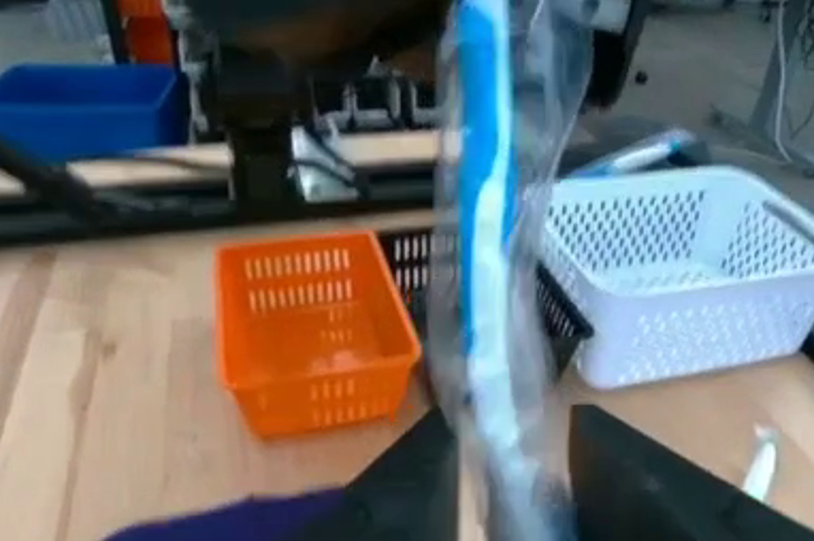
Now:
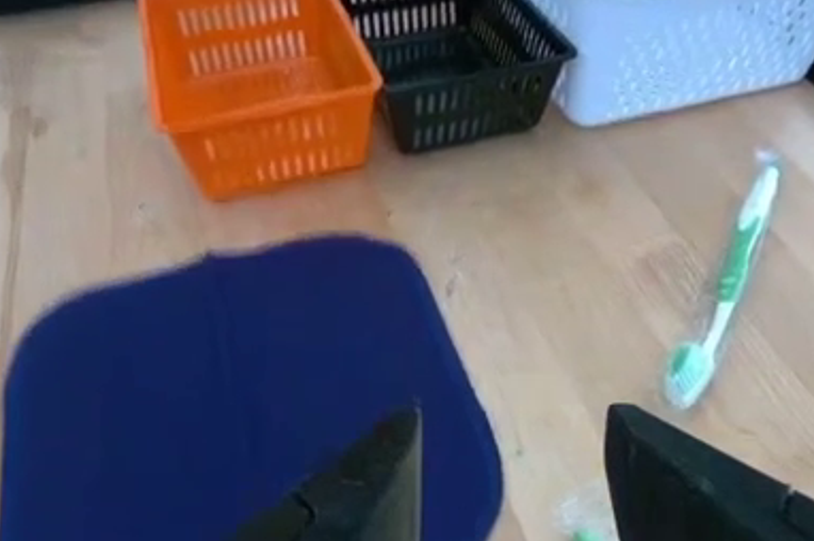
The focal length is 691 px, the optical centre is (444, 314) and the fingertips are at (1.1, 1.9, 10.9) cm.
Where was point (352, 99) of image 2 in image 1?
[394, 367]
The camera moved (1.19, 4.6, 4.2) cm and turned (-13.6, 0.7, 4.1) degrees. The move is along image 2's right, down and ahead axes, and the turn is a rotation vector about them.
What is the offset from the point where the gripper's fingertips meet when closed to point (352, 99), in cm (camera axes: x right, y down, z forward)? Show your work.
Same point in image 1: (394, 367)
Lens distortion: small
Without the rotation = (394, 367) rotated by (13.6, -0.7, -4.1) degrees = (383, 206)
Parallax in y = 206 − 99 = 107 px
Pixels from centre = 206 − 314 = -108 px
Depth = (focal length × move down − pixels from centre × move ahead) / parallax = (691 × 4.6 − (-108) × 4.2) / 107 = (3178.6 − (-453.6)) / 107 = 3632.2 / 107 = 33.9 cm
Right of the camera = (x − centre x) × depth / focal length = (352 − 444) × 33.9 / 691 = -4.5 cm
Down from the camera = (y − centre y) × depth / focal length = (99 − 314) × 33.9 / 691 = -10.5 cm
Offset = (right, down, depth) − fingertips = (-4.5, -10.5, 33.9) − (1.1, 1.9, 10.9) = (-5.6, -12.4, 23.0) cm
Between the fingers? no
